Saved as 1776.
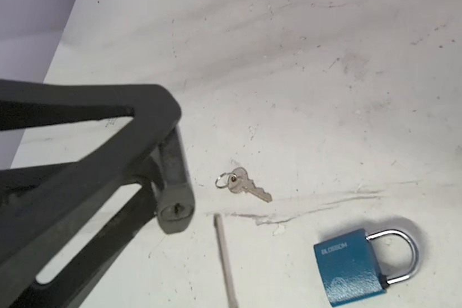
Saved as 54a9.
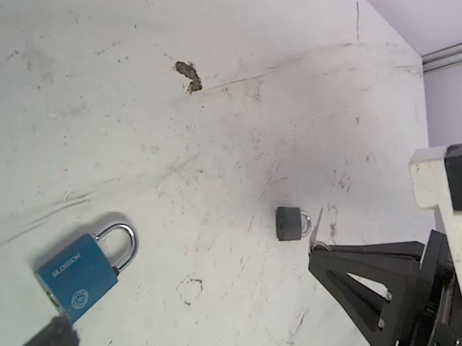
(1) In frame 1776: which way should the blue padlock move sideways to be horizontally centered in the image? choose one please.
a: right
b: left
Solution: b
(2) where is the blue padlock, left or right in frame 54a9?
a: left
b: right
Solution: a
